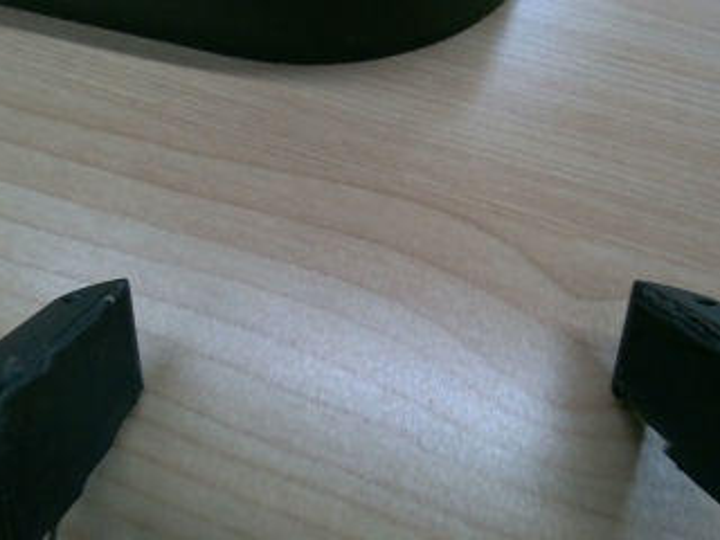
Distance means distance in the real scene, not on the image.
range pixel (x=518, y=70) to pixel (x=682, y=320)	9.0 centimetres.
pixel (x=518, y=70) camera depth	13.8 centimetres.
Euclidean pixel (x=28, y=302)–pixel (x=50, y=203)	2.5 centimetres.
